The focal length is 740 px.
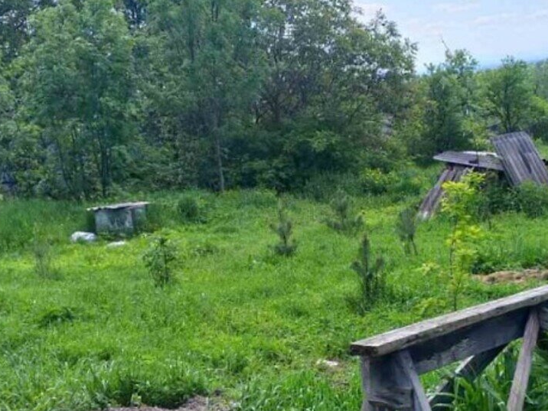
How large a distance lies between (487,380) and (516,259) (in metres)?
5.22

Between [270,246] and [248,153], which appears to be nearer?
[270,246]

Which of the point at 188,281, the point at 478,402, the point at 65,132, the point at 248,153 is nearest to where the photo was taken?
the point at 478,402

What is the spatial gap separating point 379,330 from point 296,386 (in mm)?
1744

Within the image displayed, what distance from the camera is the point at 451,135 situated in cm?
2173

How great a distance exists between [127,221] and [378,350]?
11068mm

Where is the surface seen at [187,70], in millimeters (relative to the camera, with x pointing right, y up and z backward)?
(-2010, 3168, -17924)

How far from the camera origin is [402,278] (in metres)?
7.52

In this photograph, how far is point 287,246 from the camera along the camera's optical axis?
963 centimetres

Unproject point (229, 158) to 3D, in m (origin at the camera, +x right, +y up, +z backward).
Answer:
(-1.13, 1.21, -19.74)

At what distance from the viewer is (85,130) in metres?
16.1

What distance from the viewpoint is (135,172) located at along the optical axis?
1811cm

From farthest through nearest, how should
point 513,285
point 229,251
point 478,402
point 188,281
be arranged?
1. point 229,251
2. point 188,281
3. point 513,285
4. point 478,402

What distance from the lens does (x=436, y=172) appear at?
18.8 meters

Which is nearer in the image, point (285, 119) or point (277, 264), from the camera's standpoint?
point (277, 264)

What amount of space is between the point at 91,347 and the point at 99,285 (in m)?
2.31

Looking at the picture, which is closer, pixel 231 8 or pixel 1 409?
pixel 1 409

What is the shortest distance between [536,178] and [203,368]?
415 inches

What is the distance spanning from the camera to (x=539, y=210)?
12891 millimetres

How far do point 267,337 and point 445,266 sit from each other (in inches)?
98.8

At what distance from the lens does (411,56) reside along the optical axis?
22204 mm

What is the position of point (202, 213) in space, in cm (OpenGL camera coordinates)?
(-139, -18, -1475)

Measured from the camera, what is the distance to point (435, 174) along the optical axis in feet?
61.0
